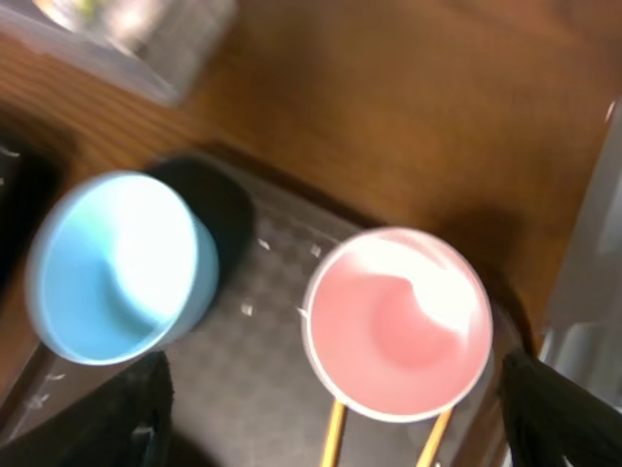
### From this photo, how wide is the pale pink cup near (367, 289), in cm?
8

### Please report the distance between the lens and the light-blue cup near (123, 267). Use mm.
308

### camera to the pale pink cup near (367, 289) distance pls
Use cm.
20

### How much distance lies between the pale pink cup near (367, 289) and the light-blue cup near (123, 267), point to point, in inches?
8

